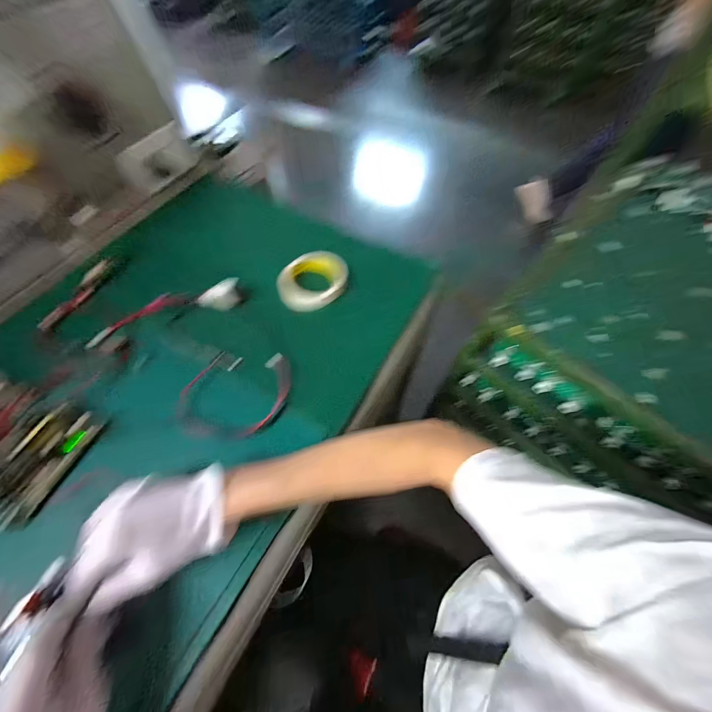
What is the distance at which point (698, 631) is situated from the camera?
5.44 inches

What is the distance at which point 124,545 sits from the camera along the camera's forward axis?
28.0 cm

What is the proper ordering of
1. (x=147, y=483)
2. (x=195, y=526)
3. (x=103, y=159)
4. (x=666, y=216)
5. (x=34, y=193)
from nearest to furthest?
1. (x=195, y=526)
2. (x=147, y=483)
3. (x=34, y=193)
4. (x=103, y=159)
5. (x=666, y=216)

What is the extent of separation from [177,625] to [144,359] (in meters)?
0.32

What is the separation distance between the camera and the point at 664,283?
614 millimetres

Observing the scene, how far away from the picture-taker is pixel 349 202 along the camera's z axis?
7.332 feet

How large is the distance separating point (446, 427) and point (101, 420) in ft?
1.39

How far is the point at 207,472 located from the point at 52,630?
15.2 centimetres

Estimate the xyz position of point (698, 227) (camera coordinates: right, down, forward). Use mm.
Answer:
(611, -230, 559)

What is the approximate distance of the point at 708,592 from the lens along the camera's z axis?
141 millimetres

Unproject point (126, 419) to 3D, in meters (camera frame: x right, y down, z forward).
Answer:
(-0.293, 0.081, 0.400)

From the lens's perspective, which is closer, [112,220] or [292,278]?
[292,278]

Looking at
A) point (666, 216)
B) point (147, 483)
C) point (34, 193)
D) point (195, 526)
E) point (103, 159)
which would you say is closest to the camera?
point (195, 526)

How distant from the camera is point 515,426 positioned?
0.63 meters

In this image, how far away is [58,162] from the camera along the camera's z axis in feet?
1.56

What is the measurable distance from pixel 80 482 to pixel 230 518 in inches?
8.84

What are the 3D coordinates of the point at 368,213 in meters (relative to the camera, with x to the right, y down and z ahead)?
(0.090, -1.008, 2.225)

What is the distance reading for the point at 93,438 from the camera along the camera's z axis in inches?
15.24

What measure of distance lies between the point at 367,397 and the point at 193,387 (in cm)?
24.1

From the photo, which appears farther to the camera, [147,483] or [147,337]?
[147,337]

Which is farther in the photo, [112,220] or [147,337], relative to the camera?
[112,220]

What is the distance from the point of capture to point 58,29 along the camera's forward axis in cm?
44.1

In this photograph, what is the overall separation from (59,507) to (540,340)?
2.254ft
